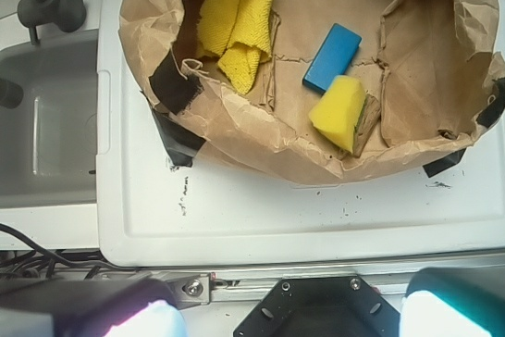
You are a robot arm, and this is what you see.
the blue block real width: 3.0 cm
the blue block longest visible dimension: 6.4 cm
Euclidean the blue block seen at column 331, row 56–the sink seen at column 46, row 130: 32.0 cm
the white plastic lid depth (from camera): 27.9 cm
